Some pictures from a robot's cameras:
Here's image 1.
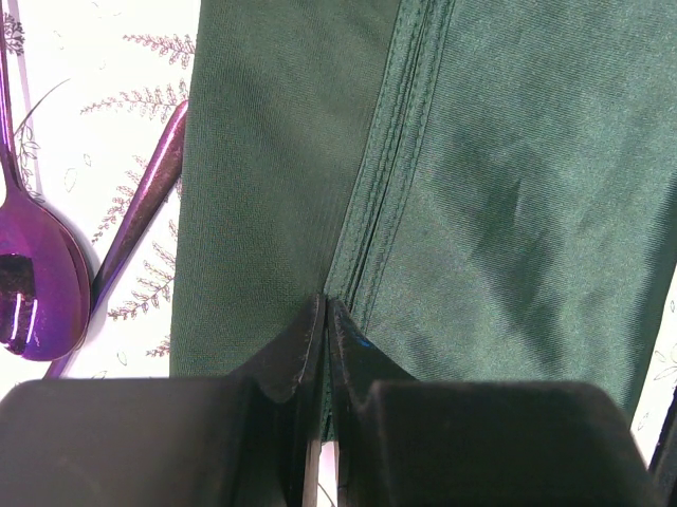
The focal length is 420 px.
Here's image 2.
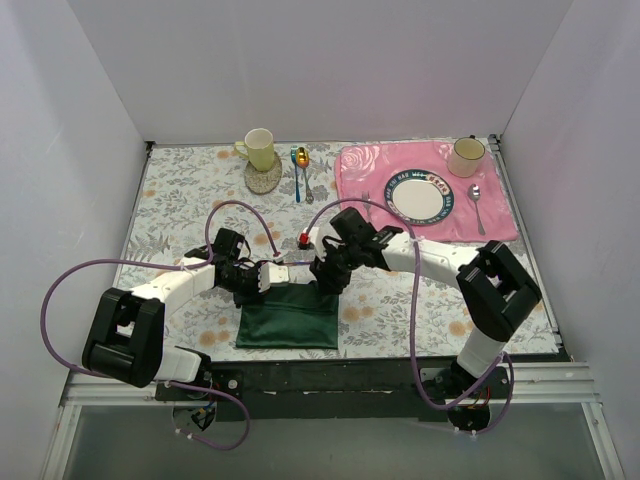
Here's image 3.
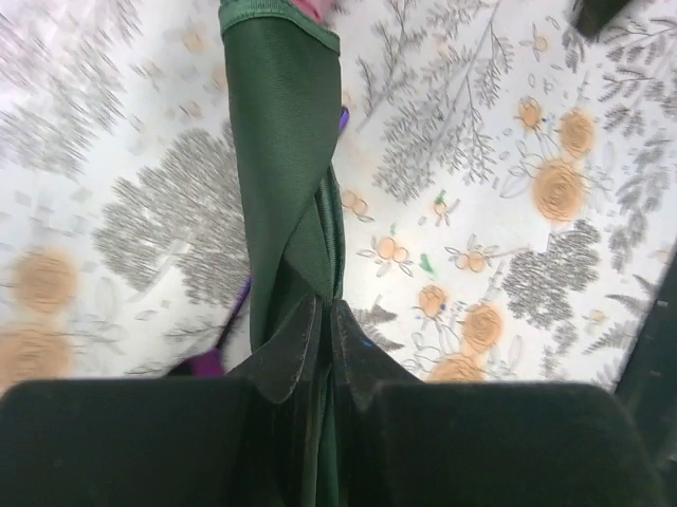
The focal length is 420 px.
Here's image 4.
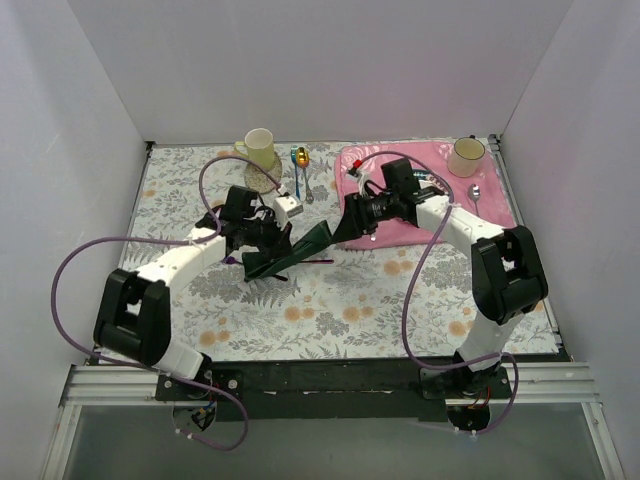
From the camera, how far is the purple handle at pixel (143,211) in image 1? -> ~14.2 cm
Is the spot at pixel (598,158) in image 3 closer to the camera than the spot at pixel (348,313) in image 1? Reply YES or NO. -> NO
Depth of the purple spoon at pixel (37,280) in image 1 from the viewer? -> ~13.2 cm
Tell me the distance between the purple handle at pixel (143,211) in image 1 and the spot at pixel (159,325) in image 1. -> ~4.3 cm
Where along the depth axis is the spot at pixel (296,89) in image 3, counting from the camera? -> ~13.0 cm
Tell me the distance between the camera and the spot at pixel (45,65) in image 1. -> ~13.2 cm
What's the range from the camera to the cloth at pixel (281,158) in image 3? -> ~13.0 cm
